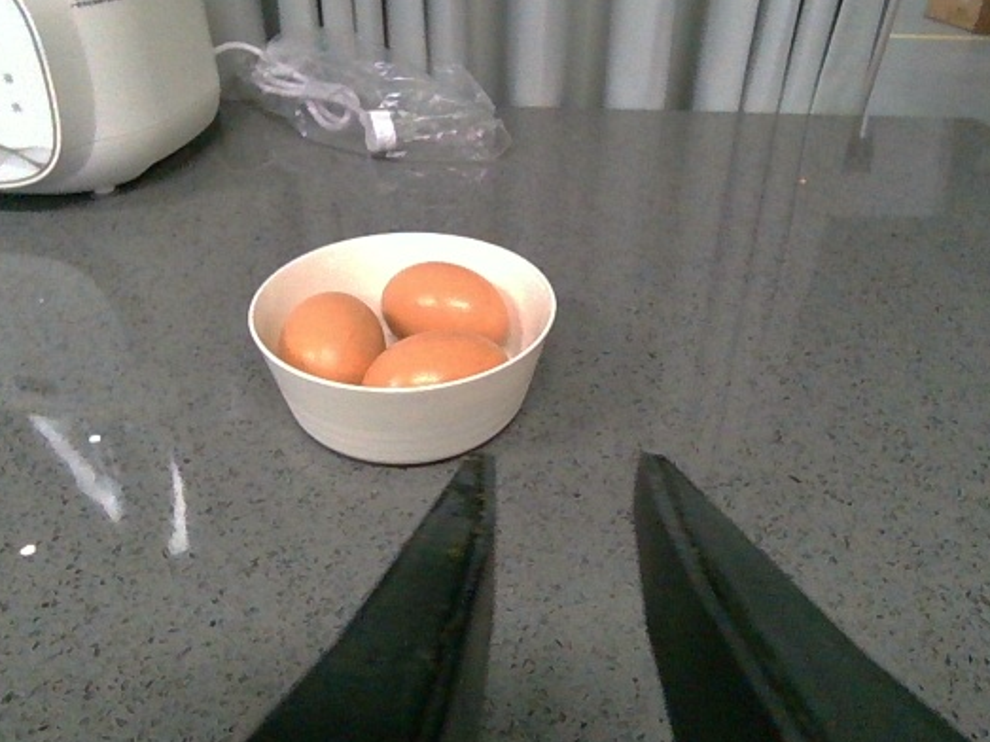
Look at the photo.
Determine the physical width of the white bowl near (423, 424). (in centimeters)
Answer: 10.6 cm
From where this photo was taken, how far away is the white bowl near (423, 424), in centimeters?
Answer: 26.3 cm
